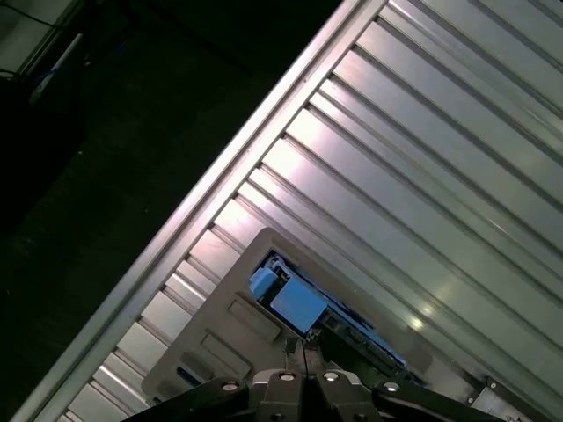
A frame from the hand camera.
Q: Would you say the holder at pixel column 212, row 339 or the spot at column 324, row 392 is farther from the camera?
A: holder at pixel column 212, row 339
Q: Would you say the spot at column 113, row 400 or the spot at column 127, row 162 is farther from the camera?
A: spot at column 127, row 162
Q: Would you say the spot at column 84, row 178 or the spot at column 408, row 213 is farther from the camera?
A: spot at column 84, row 178
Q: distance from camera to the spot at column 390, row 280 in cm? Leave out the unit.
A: 35.7
